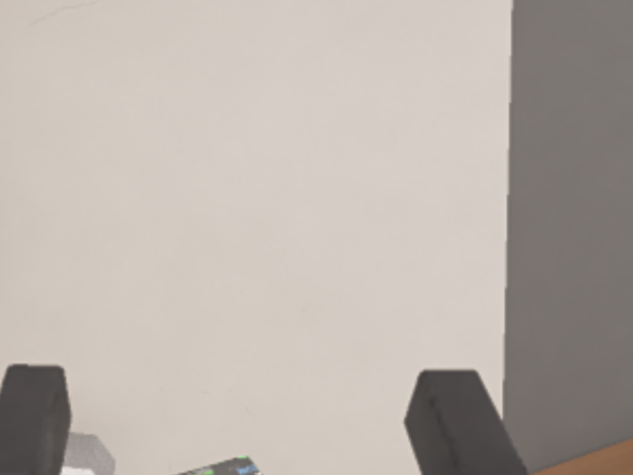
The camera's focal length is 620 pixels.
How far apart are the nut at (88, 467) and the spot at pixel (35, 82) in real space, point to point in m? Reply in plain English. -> About 0.181 metres, straight-line.
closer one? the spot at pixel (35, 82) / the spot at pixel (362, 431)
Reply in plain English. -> I'd say the spot at pixel (35, 82).
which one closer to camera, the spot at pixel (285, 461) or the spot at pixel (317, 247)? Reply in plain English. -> The spot at pixel (317, 247).
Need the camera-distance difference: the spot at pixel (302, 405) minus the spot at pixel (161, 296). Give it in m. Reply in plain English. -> About 0.048 metres further away.
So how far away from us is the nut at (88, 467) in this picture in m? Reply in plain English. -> It's about 0.275 metres away.
